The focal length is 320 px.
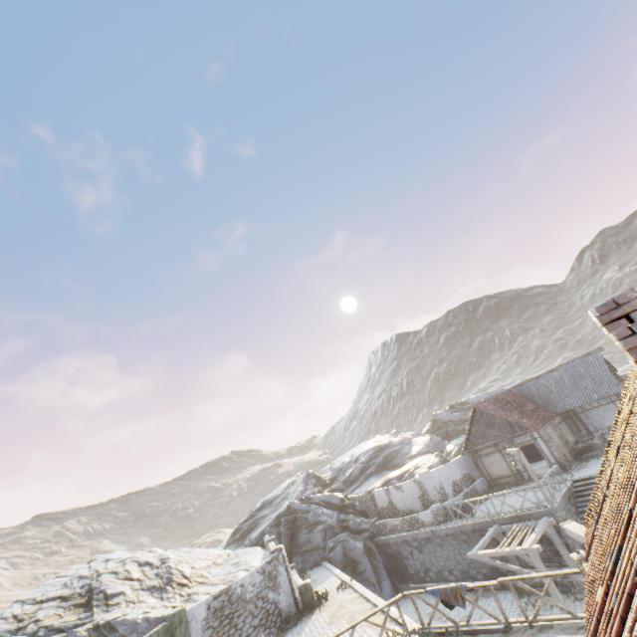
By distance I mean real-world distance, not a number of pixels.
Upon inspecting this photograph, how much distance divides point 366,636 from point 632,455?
13.2m

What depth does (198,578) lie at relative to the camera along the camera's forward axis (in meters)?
20.9

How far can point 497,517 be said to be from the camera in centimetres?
1841

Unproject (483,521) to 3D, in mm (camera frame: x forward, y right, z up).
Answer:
(18828, 9738, -11974)

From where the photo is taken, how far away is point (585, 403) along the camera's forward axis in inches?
926

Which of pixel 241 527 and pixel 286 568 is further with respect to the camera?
pixel 241 527

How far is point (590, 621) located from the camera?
3812 millimetres

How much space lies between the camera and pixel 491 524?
18500 millimetres

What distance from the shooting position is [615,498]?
4438 mm

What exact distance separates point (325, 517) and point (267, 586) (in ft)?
35.9

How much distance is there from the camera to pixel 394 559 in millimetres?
23438

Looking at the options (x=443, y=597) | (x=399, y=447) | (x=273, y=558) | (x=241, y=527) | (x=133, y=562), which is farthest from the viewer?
(x=399, y=447)

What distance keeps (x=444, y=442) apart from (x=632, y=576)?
40.6 metres

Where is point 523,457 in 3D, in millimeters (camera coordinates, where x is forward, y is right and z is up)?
(17406, 11178, -7588)

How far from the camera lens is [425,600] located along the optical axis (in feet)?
35.6

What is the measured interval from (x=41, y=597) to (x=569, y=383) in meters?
38.5

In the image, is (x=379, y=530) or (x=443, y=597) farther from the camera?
(x=379, y=530)

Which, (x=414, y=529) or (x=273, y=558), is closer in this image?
(x=273, y=558)

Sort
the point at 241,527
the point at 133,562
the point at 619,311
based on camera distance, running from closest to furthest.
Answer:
1. the point at 619,311
2. the point at 133,562
3. the point at 241,527

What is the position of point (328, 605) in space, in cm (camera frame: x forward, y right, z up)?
(1634, 54, -1473)

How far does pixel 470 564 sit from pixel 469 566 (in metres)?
0.16

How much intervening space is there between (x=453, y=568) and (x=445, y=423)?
24.9 metres

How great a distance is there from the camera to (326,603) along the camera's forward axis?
54.7ft
